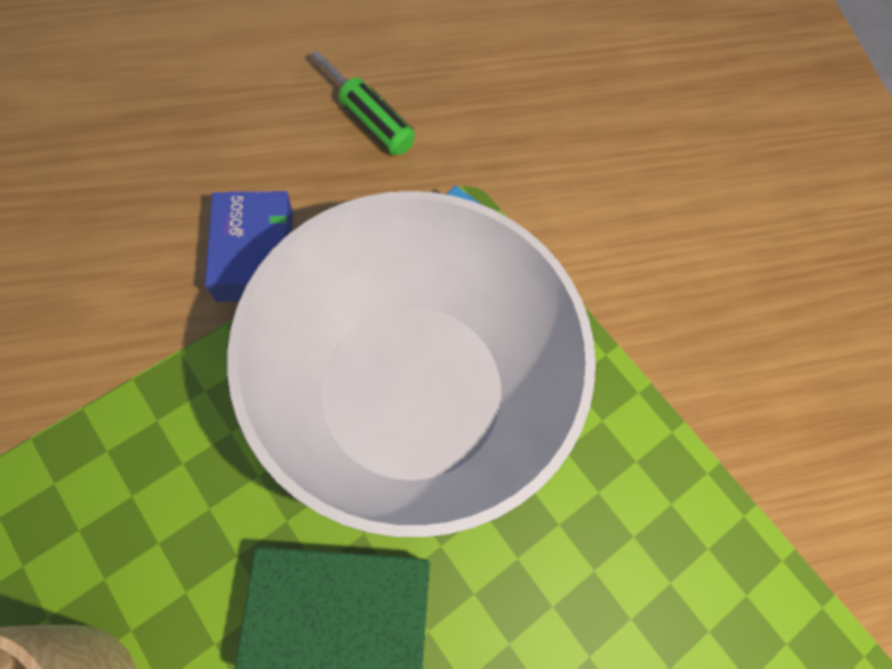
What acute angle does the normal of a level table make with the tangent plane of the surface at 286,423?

25°

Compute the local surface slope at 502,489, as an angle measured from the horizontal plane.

73°

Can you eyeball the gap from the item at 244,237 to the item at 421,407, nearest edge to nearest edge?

0.025 m

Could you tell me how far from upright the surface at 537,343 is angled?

25°

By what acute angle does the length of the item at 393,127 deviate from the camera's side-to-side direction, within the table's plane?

49°

